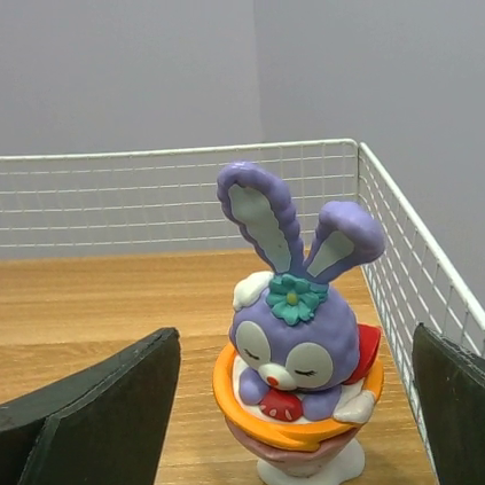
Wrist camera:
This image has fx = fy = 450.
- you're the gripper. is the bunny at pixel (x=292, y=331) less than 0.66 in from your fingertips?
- no
